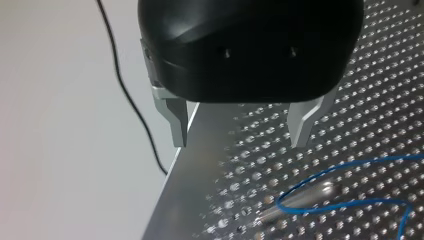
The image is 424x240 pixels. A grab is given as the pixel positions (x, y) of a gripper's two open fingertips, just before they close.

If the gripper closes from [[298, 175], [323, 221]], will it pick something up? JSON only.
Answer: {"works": true}

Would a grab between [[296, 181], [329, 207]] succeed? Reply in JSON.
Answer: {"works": true}

